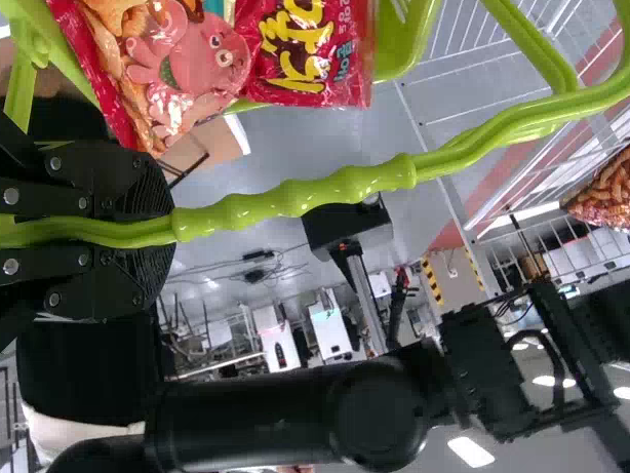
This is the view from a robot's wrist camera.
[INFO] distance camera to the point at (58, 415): 1.169 m
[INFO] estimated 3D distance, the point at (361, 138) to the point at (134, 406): 1.660 m
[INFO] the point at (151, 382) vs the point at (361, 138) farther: The point at (361, 138)
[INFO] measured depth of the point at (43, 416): 1.166 m
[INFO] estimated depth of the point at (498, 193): 0.437 m
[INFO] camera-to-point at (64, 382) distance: 1.174 m
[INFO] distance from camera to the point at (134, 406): 1.174 m
